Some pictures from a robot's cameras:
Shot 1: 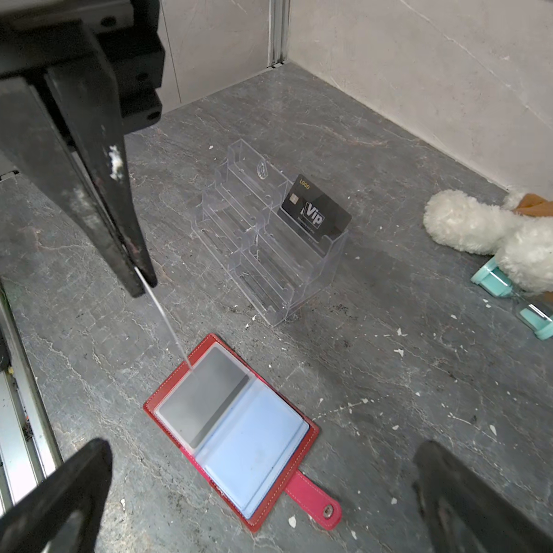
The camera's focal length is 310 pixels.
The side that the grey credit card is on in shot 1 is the left.
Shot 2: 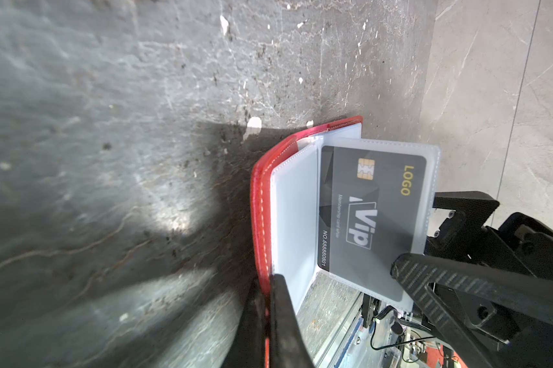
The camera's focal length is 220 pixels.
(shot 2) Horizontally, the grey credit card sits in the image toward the right.
